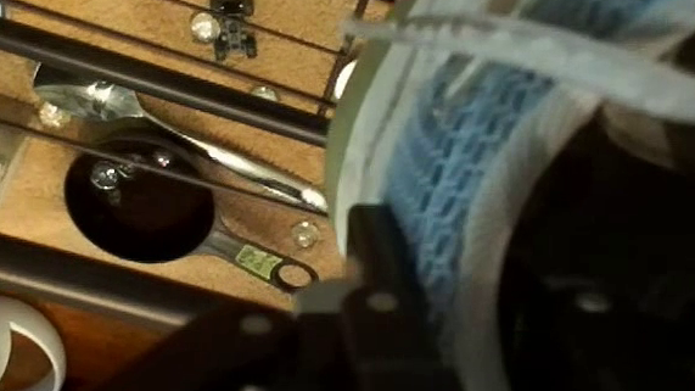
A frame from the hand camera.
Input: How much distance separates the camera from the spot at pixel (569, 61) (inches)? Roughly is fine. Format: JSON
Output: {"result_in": 5}
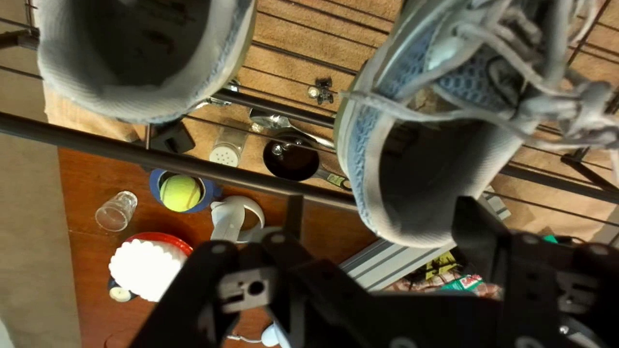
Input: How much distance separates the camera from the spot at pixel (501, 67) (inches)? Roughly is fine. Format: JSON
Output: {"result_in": 5}
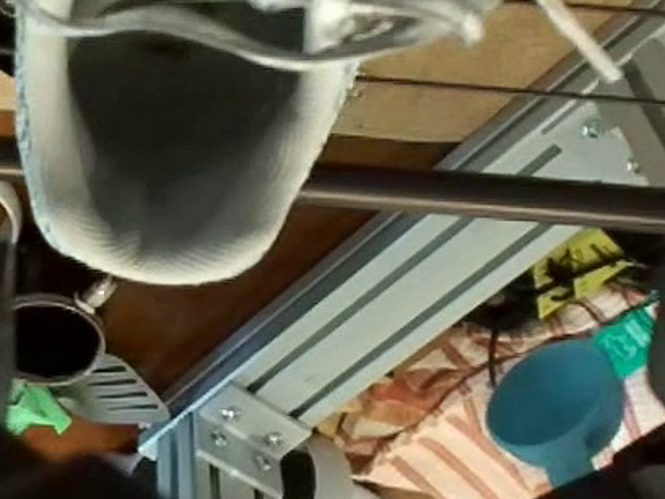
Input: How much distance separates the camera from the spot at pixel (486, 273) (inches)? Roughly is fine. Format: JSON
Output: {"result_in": 31}
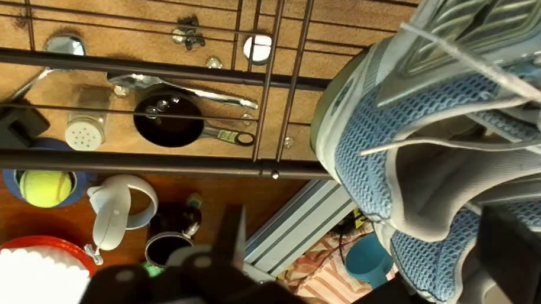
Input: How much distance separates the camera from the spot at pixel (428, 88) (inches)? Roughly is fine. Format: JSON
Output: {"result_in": 9}
